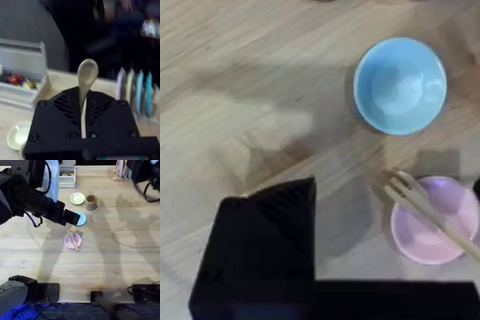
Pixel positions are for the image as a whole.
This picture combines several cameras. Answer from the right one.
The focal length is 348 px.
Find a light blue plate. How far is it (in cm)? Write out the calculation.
Pixel: (399, 85)
Opposite edges: (399, 37), (399, 135)
Span in pixels = 135 - 37 = 98 px
True span ~ 8.0 cm
Distance from the camera = focal length * true span / span in pixels = 348 * 8.0 / 98 = 28.4 cm
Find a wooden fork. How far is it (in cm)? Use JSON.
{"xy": [433, 216], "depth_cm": 30.3}
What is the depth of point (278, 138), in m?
0.297
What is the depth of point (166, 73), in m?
0.284
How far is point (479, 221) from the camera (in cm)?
30.8
